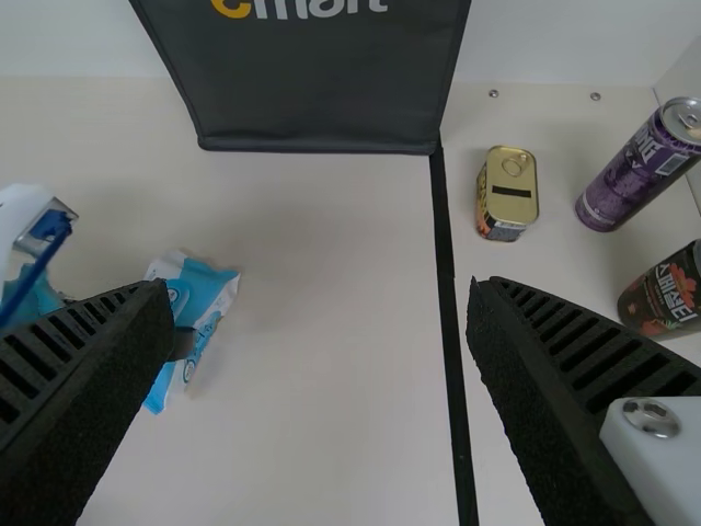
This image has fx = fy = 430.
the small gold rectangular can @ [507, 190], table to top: 47 millimetres.
